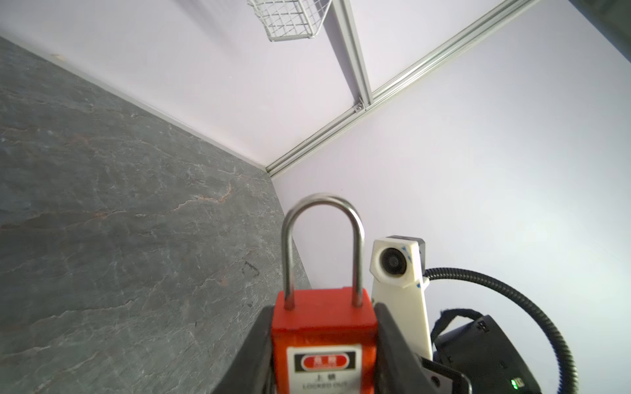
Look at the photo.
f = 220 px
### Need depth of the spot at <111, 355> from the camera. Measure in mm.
208 millimetres

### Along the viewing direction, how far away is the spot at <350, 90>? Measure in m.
0.654 metres

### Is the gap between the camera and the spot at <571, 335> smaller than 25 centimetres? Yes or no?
No

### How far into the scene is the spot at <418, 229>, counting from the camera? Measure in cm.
61.7 centimetres

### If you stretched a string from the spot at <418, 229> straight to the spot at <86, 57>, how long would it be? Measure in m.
0.736 metres

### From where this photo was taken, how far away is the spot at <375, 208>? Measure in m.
0.663 metres

